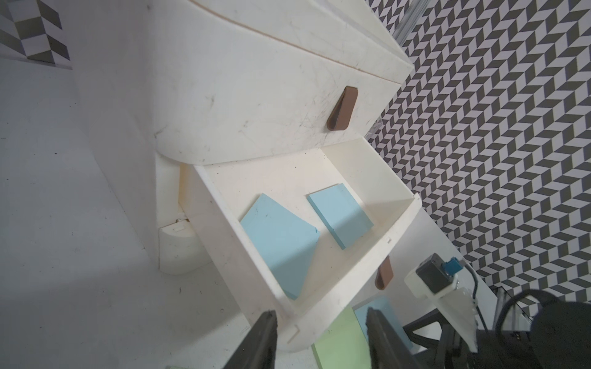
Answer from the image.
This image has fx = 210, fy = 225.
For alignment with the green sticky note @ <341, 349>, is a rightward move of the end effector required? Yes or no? yes
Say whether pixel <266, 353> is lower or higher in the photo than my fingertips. lower
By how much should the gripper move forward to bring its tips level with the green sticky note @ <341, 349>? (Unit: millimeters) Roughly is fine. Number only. 88
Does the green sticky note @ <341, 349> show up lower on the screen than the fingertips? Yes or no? yes
